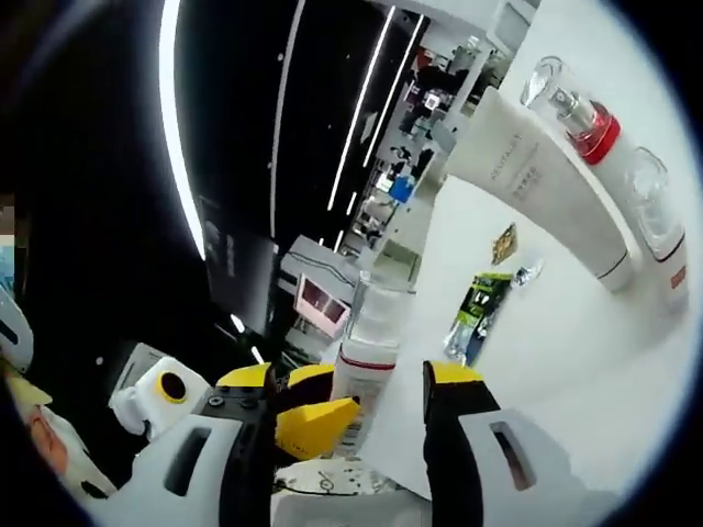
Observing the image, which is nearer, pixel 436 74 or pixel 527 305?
pixel 527 305

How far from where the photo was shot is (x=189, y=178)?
1.559 meters

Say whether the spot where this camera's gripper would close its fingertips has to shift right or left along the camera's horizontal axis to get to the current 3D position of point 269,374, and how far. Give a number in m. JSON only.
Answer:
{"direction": "left", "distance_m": 0.048}

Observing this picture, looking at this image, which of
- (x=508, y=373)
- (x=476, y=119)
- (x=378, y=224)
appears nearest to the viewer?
(x=476, y=119)

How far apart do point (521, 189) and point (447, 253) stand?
538 millimetres

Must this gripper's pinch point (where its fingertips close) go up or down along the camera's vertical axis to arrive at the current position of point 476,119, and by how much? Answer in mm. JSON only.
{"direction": "up", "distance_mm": 133}

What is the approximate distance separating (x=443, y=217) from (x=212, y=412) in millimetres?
885

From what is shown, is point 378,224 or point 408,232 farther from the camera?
point 378,224

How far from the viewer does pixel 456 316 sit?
1.274ft

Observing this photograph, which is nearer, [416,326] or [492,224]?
[492,224]

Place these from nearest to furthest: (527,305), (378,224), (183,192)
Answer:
(527,305) < (183,192) < (378,224)

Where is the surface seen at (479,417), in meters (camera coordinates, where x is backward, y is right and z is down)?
(-0.055, 0.043, 0.051)

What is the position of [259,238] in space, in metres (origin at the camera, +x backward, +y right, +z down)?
(-0.645, -0.259, -0.073)

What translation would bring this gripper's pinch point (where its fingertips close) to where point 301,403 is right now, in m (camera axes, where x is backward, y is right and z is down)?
(-0.013, -0.044, 0.043)

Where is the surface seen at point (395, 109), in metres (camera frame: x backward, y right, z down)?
(-4.491, 1.114, -3.617)

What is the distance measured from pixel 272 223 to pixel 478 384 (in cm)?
433.7

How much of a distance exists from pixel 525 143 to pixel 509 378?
9.29 inches

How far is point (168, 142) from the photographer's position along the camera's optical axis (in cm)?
112.4

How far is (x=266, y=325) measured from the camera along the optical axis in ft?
3.199

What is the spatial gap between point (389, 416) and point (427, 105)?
16.900 ft

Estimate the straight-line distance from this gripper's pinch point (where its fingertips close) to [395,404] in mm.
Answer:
405

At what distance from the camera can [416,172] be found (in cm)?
255.1

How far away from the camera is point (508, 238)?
12.80 inches

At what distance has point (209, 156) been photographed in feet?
6.592

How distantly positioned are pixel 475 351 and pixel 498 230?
234mm

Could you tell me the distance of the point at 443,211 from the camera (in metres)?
0.865

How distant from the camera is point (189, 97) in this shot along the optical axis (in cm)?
130.9
